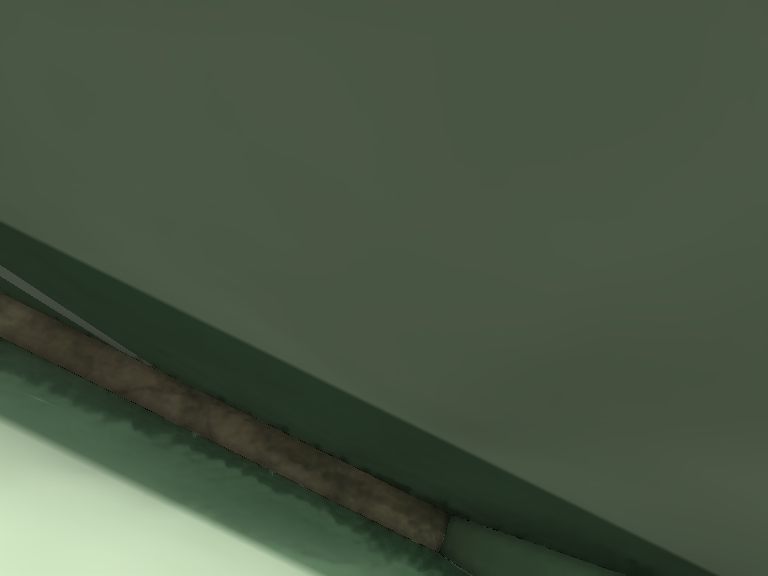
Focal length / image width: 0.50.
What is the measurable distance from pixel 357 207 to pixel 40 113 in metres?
0.164

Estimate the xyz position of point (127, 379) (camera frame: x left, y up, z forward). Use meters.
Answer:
(1.127, -0.402, 1.737)

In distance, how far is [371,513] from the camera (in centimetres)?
171.6

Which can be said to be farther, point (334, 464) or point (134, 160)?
point (334, 464)

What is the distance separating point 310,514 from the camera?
814 millimetres

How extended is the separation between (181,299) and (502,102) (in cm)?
37.9

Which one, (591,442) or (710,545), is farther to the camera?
(710,545)

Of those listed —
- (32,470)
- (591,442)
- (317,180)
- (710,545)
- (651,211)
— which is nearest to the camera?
(651,211)

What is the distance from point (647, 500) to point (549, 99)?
1.129 feet

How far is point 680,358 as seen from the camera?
5.50 inches

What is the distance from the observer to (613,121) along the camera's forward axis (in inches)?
3.24

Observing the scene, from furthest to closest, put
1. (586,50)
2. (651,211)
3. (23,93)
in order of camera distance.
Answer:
1. (23,93)
2. (651,211)
3. (586,50)

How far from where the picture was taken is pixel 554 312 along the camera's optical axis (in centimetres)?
14.8

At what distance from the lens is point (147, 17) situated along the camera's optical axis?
110 mm

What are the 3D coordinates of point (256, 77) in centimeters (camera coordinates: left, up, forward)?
(3.6, 6.0, 11.2)

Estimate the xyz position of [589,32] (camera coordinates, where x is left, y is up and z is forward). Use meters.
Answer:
(-0.037, 0.046, 0.071)

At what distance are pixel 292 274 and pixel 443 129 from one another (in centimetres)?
14.1

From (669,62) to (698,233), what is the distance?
4.5 centimetres

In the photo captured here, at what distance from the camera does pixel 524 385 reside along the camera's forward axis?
0.217 metres

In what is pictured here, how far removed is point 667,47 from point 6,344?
6.502 feet

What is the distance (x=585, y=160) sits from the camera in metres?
0.092

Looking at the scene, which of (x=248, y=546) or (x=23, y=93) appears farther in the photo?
(x=248, y=546)

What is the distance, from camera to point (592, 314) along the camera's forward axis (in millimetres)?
139
